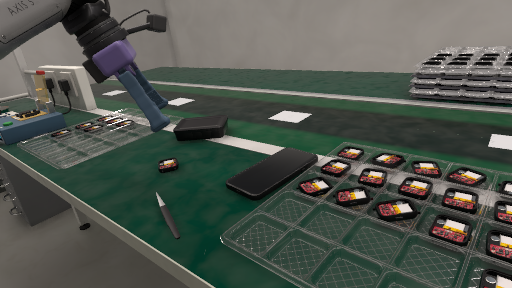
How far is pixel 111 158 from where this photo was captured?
2.190 feet

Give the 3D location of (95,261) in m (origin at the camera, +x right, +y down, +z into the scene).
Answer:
(-0.765, 0.560, 1.486)

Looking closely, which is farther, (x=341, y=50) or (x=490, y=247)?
(x=341, y=50)

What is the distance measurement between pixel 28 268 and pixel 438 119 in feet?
5.946

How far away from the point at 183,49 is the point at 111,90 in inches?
72.03

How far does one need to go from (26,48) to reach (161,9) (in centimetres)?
123.4

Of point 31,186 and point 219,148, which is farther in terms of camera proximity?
point 31,186

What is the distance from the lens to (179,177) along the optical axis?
551 mm

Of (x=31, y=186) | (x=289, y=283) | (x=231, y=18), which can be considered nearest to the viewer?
(x=289, y=283)

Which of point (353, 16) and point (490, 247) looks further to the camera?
point (353, 16)

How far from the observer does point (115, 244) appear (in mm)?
1588

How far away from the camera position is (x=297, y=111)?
2.740 feet

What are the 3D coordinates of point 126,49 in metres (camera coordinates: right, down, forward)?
(-0.182, -0.133, 0.439)

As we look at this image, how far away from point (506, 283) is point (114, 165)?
62.4 centimetres

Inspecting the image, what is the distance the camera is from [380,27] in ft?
6.222

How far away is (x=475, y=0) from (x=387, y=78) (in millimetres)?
968

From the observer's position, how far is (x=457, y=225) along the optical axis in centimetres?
34.7

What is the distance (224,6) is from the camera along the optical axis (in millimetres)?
2595

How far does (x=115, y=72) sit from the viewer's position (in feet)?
1.458

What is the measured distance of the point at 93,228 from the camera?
173.9 cm

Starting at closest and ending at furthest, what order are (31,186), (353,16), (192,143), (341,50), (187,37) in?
(192,143) < (31,186) < (353,16) < (341,50) < (187,37)

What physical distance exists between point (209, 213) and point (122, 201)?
15.7 centimetres

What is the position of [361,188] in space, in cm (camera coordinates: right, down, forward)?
(14.5, 6.1, 42.8)
